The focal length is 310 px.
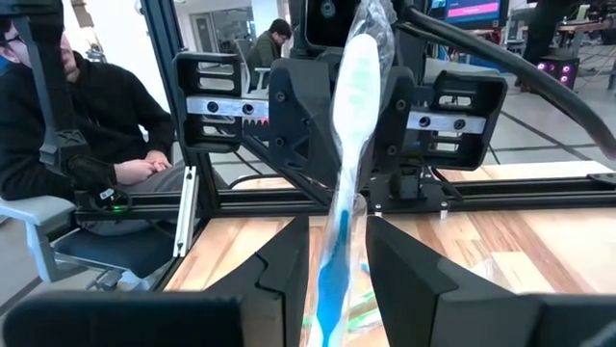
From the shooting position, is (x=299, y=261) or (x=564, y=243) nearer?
(x=299, y=261)

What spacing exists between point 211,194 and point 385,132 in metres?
0.461

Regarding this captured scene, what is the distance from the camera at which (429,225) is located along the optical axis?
505 millimetres

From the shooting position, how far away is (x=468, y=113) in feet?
0.592

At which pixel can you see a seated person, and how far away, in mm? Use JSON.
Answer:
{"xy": [108, 108], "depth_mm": 1088}

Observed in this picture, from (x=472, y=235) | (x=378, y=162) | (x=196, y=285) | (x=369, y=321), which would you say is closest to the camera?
(x=378, y=162)

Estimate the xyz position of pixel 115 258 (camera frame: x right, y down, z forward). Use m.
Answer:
(-0.654, 0.288, 1.055)

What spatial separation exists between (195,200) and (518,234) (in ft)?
1.684

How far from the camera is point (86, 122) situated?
1.022 metres

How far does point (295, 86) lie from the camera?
0.495 feet

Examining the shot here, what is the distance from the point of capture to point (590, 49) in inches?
163.28

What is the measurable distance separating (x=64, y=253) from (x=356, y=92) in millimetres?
1360

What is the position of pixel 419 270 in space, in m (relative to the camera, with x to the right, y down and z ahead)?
(0.024, 0.020, 0.066)

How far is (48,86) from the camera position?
52.8 centimetres

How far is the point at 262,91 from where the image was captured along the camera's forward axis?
190 millimetres

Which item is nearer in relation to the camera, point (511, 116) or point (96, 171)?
point (96, 171)

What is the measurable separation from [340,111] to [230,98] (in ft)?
0.335

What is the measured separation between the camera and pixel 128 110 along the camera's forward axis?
3.795 feet
